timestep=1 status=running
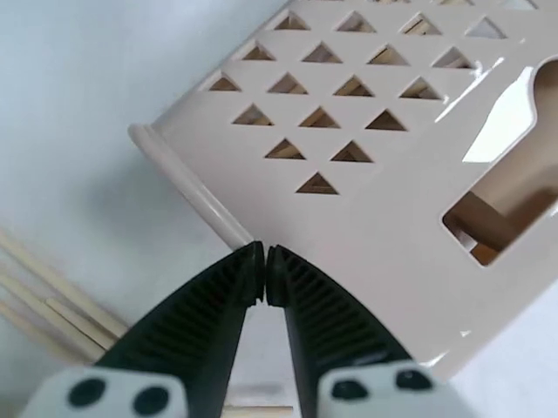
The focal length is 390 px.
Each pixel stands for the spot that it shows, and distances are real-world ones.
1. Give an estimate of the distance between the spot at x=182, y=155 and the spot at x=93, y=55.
3.8 inches.
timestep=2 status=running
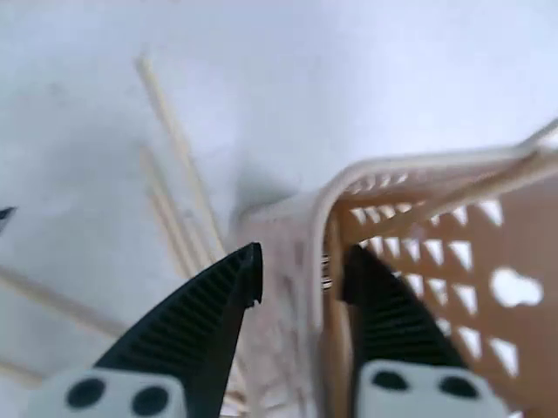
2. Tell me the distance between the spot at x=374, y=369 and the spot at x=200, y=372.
1.4 inches.
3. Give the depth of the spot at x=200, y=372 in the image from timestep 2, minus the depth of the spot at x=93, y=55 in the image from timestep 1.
-4.7 inches.
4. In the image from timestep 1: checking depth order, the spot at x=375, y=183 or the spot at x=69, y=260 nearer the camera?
The spot at x=375, y=183.
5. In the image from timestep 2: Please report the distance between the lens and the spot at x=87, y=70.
9.4 inches.
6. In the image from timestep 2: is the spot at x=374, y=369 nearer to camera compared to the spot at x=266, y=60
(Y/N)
Y.
